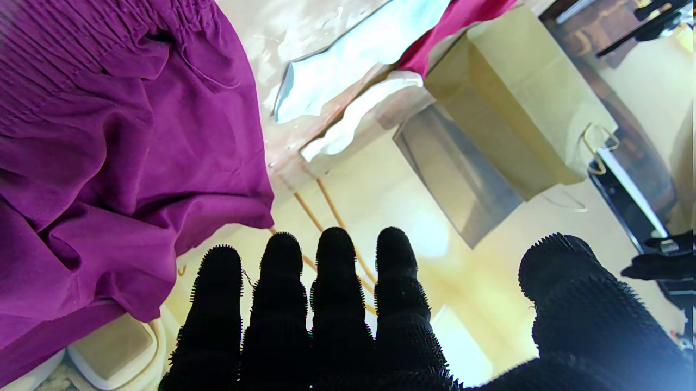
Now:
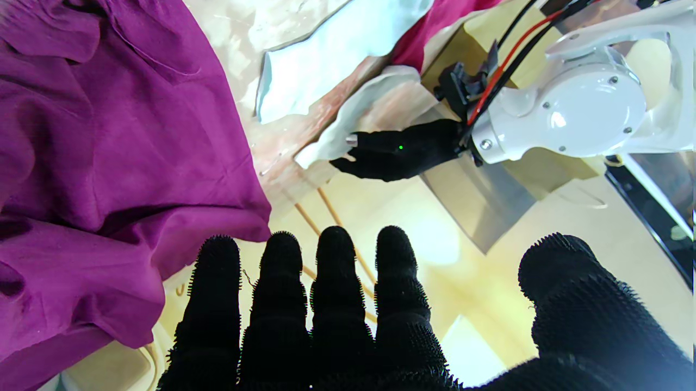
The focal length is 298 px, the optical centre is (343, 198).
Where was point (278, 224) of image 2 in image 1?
[278, 211]
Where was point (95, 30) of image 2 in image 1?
[166, 54]
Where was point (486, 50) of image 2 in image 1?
[485, 56]
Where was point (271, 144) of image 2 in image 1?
[282, 139]
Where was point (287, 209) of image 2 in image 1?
[287, 198]
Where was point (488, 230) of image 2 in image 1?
[477, 226]
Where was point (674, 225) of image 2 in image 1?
[653, 229]
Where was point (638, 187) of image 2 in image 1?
[622, 192]
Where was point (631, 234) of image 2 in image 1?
[611, 236]
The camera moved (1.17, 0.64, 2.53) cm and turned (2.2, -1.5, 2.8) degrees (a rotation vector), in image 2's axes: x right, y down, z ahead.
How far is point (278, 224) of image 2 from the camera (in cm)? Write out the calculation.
In image 1: (278, 211)
Lens distortion: small
With the camera's turn undone = (278, 211) rotated by (-2.2, 1.5, -2.8) degrees = (287, 225)
Parallax in x = 287 - 278 = 9 px, too small to triangulate
Depth by eye ~ 61.7 cm
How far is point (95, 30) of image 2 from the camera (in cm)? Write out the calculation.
In image 1: (166, 54)
Lens distortion: small
With the camera's turn undone = (166, 54) rotated by (-2.2, 1.5, -2.8) degrees = (173, 78)
Parallax in x = 173 - 95 = 78 px
Pixels from centre = 173 - 343 = -170 px
Depth = (focal length * move right - pixels from centre * move ahead) / parallax = (298 * 1.17 - (-170) * 2.53) / 78 = (348.66 - (-430.1)) / 78 = 778.76 / 78 = 10.0 cm
